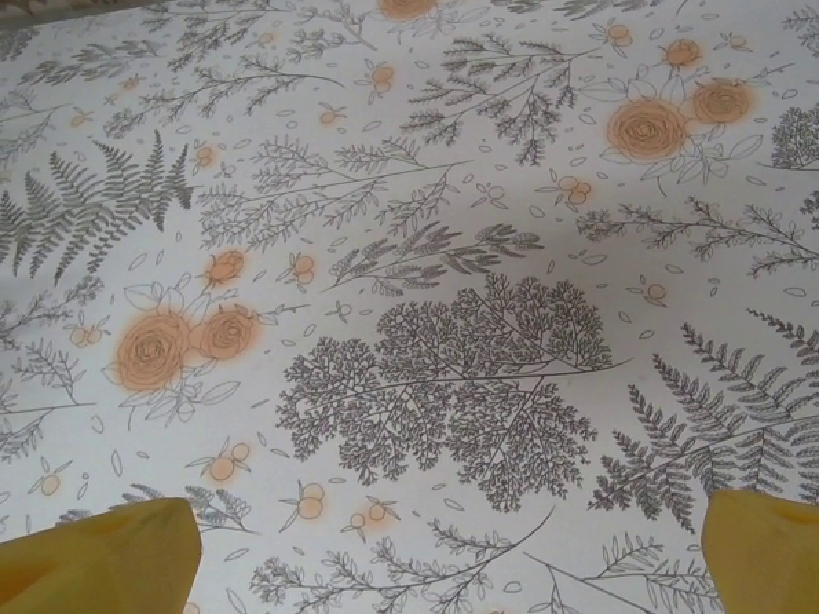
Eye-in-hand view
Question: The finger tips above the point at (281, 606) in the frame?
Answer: yes

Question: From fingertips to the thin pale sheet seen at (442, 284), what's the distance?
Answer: 17.9 cm

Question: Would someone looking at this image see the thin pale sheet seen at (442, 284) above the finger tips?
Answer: yes

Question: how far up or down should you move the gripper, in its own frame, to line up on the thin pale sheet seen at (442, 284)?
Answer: down: 2.7 cm

